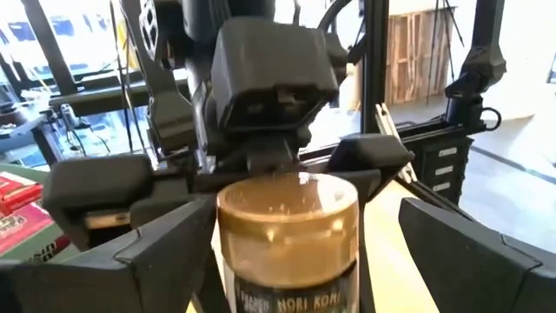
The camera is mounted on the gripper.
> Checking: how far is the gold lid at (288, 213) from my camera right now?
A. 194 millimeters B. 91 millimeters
B
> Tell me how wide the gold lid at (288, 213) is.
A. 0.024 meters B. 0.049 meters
B
